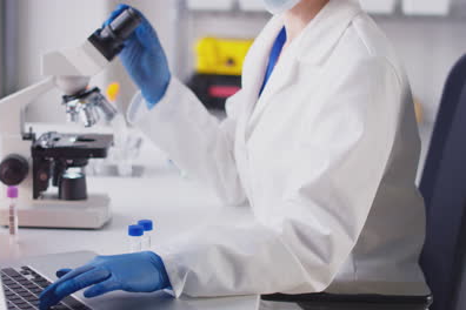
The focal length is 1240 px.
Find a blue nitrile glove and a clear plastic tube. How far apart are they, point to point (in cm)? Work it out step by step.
Blue nitrile glove: at (145, 60), depth ≈ 211.2 cm
Clear plastic tube: at (13, 214), depth ≈ 190.9 cm
Gap across the image ≈ 32.0 cm
Depth gap = 211.2 − 190.9 = 20.3 cm
Distance = √(gap across the image² + depth gap²) = √(32.0² + 20.3²) = 37.9 cm
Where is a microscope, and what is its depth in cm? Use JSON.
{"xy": [53, 149], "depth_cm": 194.6}
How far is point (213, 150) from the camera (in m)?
2.117
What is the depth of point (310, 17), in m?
1.884
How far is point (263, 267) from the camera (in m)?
1.629
